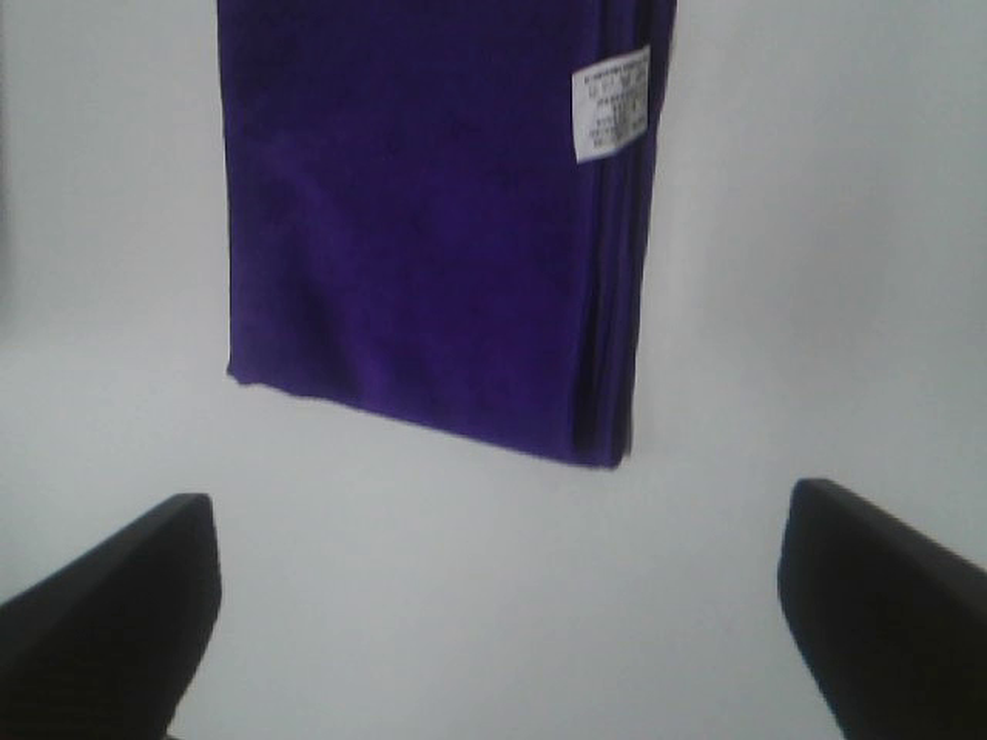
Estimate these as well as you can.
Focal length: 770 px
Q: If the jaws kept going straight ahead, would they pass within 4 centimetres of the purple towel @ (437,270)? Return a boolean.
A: True
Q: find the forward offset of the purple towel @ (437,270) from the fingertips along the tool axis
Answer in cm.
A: Looks like 15.6 centimetres.
